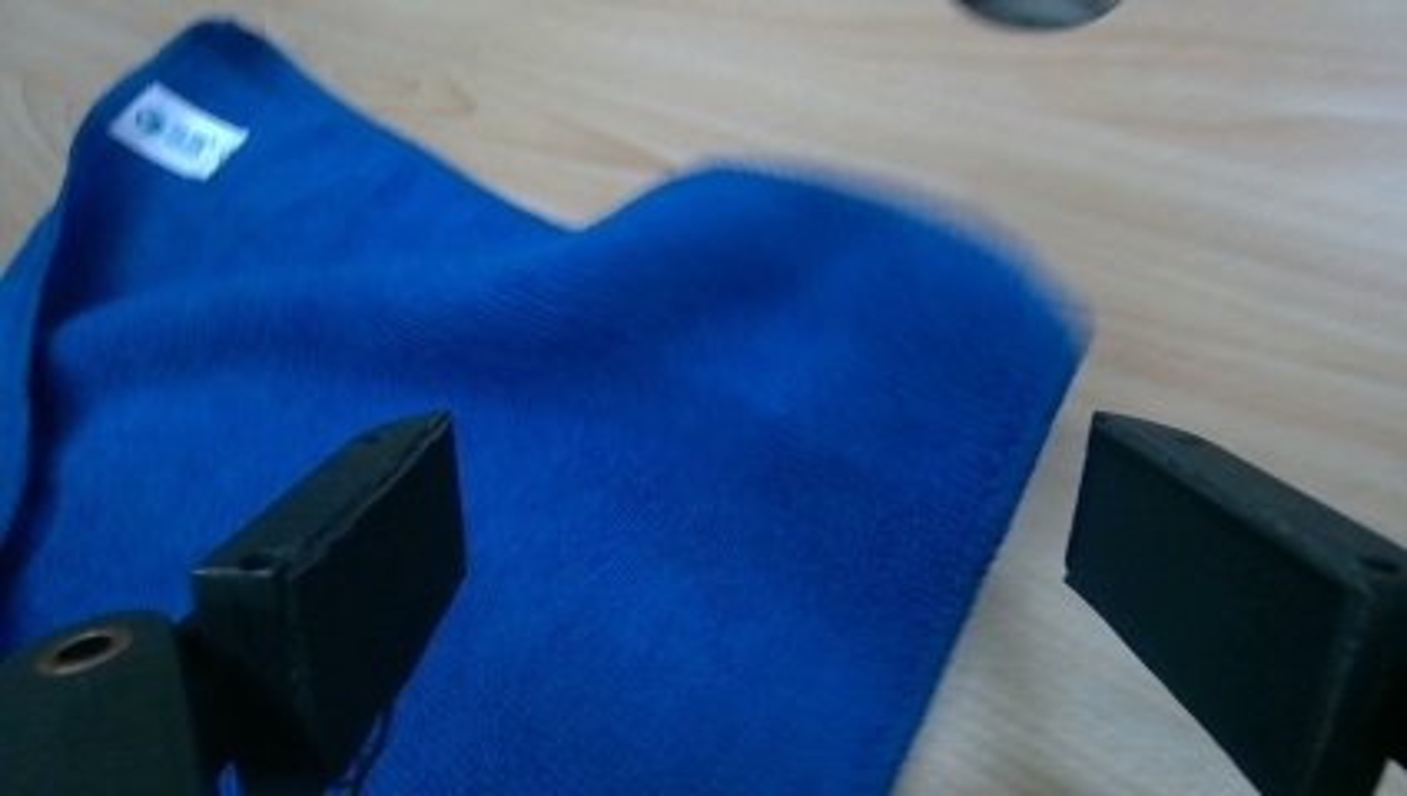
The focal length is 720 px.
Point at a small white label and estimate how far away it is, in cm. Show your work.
Location: (167, 131)
Edge pixels: (126, 108), (224, 158)
Size in the image = sqrt((224 - 126)**2 + (158 - 108)**2) = 110 px
Real size ~ 3.4 cm
Depth = focal length * real size / size in the image = 720 * 3.4 / 110 = 22.3 cm
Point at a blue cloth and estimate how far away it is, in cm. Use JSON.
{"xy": [748, 373], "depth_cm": 15.5}
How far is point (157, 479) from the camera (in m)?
0.172
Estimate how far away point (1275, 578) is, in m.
0.064
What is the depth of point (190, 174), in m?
0.222
